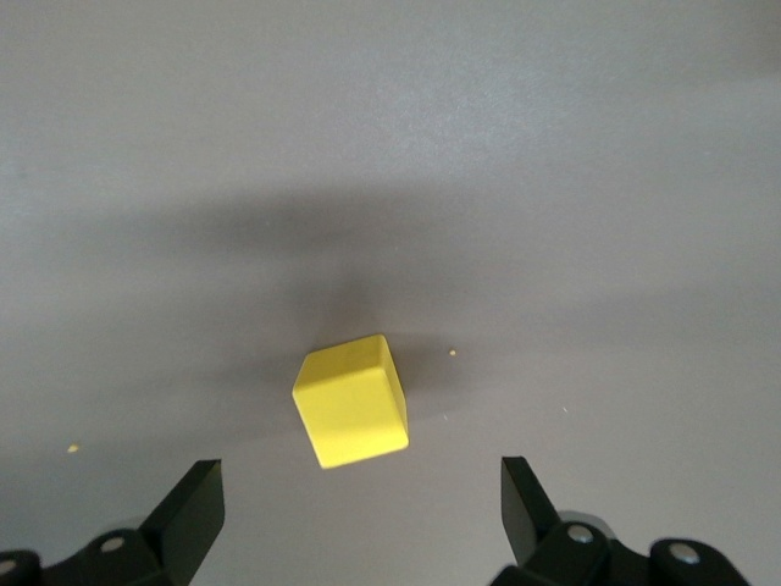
Need the left-right offset of the yellow block wrt the fingertips. Answer in centimetres.
=> 1.1 centimeters left
Forward distance along the approach axis, fingertips to the yellow block?
[A] 5.2 centimeters
[B] 7.6 centimeters
=> [B] 7.6 centimeters
